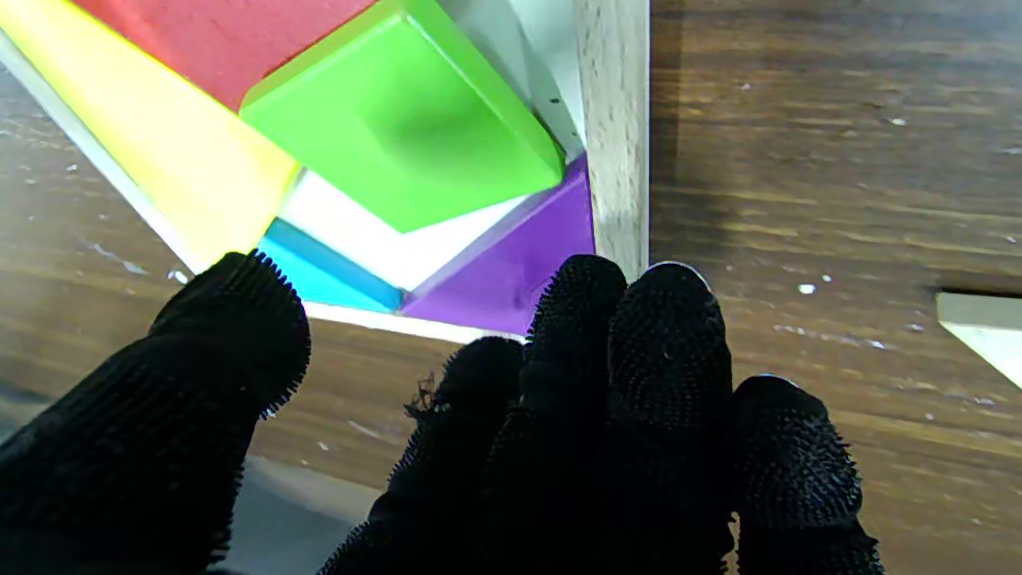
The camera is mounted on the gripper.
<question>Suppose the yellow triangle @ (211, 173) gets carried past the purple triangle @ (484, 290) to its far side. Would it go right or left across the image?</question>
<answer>right</answer>
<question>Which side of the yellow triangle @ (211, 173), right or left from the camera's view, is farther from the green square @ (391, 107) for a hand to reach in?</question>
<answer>left</answer>
